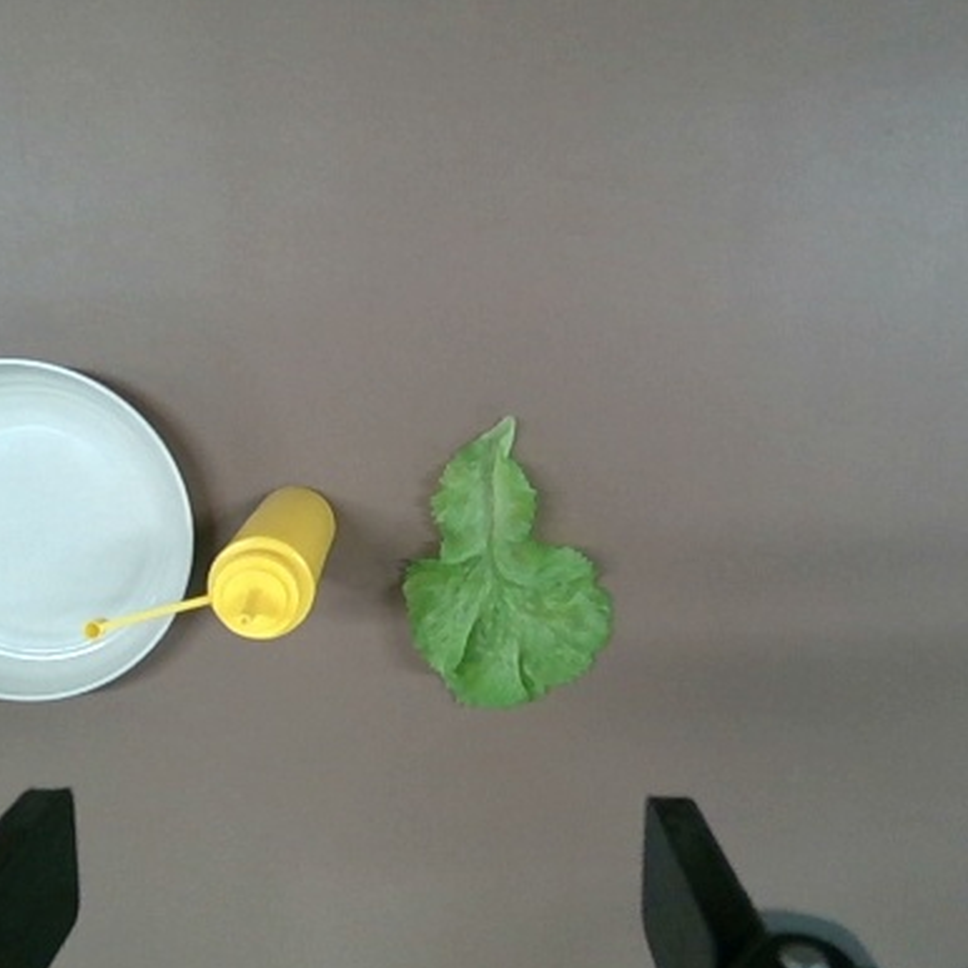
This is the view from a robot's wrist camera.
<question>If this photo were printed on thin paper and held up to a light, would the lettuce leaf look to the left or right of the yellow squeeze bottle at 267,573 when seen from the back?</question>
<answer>left</answer>
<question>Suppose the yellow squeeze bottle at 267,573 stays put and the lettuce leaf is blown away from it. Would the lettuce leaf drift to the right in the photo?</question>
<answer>yes</answer>
